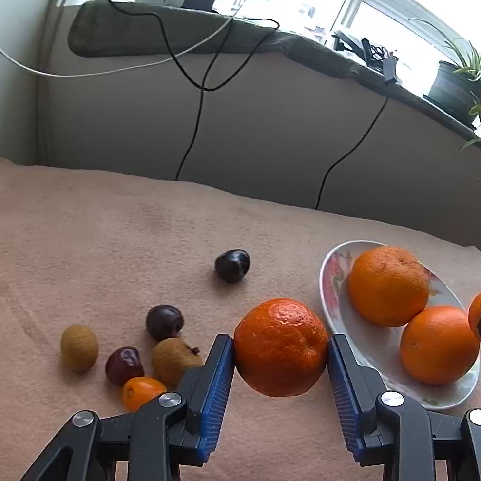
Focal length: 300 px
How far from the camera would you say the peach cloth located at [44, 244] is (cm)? 18.8 cm from the camera.
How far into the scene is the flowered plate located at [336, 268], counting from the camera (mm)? Maybe 257 mm.
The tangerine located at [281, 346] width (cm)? I'd estimate 3.7 cm.
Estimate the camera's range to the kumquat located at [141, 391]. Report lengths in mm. Around 133 mm.
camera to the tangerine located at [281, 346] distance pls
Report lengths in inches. The camera is 4.2 in from the tangerine located at [281, 346].
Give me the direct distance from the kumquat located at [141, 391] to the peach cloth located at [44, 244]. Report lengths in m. Somewhere around 0.157 m.
